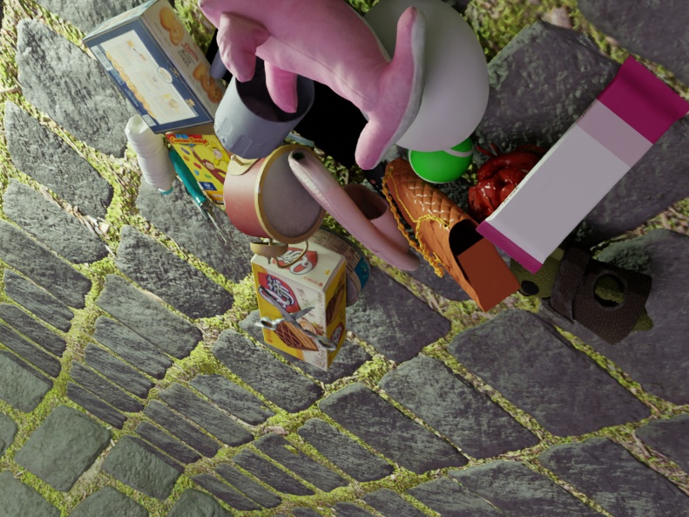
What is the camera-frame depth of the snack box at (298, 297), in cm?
109.4
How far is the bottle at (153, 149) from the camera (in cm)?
110.3
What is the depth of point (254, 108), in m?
0.801
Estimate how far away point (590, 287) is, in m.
0.788
